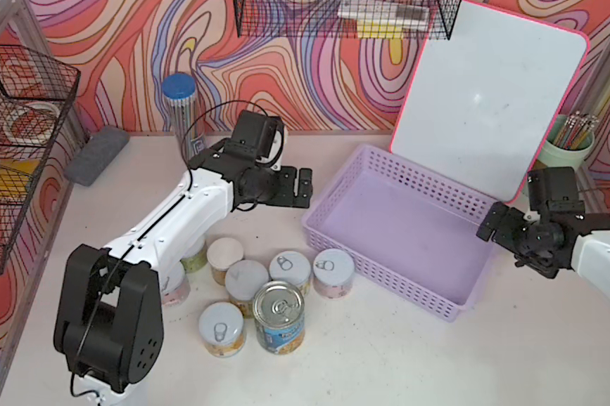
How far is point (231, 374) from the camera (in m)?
0.886
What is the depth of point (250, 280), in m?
0.896
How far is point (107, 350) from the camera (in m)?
0.505
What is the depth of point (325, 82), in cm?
115.7
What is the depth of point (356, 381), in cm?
87.3
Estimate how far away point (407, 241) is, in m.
1.052
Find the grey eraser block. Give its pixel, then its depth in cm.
(93, 159), 115.0 cm
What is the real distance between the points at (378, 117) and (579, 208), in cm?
60.1
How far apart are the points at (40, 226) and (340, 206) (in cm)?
63.8
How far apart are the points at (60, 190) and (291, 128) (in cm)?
55.2
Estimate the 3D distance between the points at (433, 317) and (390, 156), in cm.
34.5
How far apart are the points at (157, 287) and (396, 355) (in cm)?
54.5
